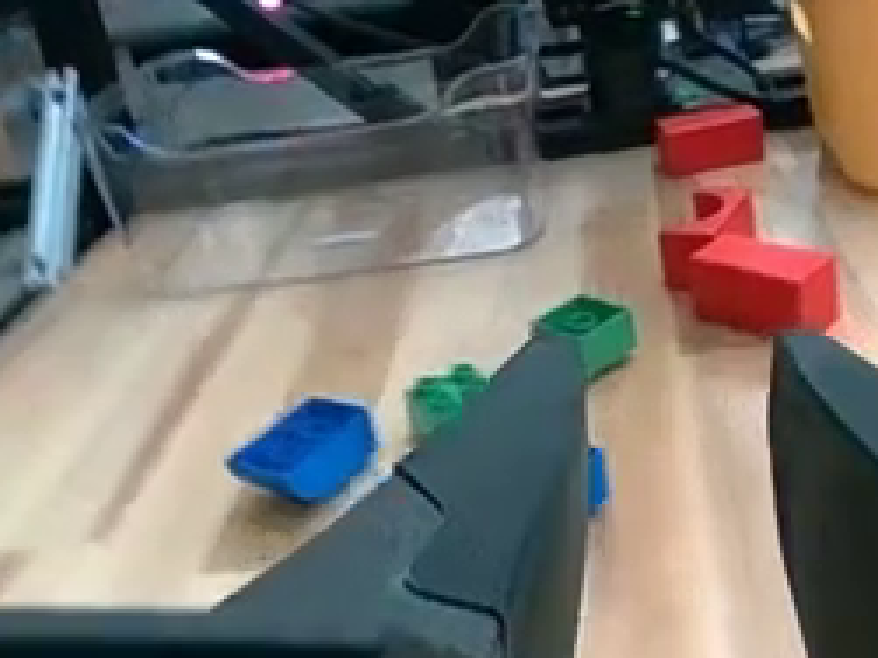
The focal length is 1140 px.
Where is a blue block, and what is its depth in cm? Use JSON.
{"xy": [309, 456], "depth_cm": 41.7}
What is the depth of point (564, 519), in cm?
8.4
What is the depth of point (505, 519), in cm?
6.9
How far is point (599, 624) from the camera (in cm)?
34.2
